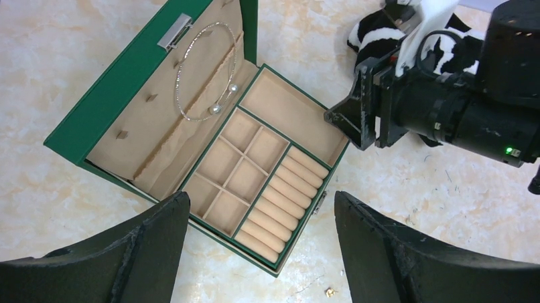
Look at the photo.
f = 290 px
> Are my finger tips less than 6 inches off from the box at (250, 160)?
No.
